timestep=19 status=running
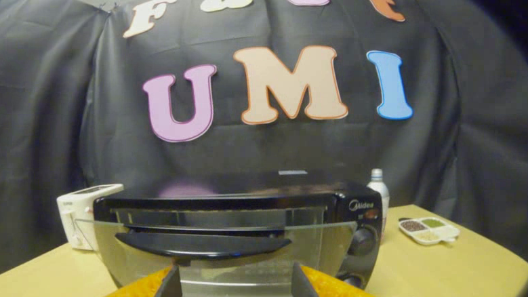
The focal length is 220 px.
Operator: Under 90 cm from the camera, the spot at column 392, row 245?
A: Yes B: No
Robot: A: Yes
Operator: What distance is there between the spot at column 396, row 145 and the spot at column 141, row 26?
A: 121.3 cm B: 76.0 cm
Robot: A: 121.3 cm
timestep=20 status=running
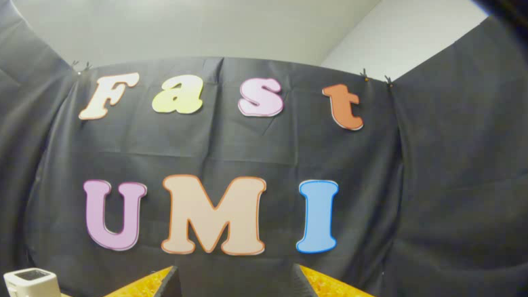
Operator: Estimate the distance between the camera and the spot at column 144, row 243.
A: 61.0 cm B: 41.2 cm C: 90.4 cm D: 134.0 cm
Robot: A: 61.0 cm
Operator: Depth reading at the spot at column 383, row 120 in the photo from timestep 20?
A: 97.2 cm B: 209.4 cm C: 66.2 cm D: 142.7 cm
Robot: A: 97.2 cm
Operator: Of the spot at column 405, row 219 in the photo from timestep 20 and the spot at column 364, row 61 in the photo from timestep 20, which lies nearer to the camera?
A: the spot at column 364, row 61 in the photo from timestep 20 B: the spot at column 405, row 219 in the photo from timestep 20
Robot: B: the spot at column 405, row 219 in the photo from timestep 20
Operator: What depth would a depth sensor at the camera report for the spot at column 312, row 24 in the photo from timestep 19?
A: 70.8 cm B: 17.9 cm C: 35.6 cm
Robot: A: 70.8 cm
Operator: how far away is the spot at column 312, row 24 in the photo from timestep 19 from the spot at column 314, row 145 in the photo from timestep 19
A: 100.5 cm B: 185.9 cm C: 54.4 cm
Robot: C: 54.4 cm
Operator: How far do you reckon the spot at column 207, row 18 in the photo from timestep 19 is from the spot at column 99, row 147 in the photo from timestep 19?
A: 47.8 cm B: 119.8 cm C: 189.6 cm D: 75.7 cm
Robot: D: 75.7 cm
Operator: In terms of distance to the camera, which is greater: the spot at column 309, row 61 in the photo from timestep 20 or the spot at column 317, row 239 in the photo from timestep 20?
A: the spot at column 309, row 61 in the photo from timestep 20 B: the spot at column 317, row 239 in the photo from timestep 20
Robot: A: the spot at column 309, row 61 in the photo from timestep 20
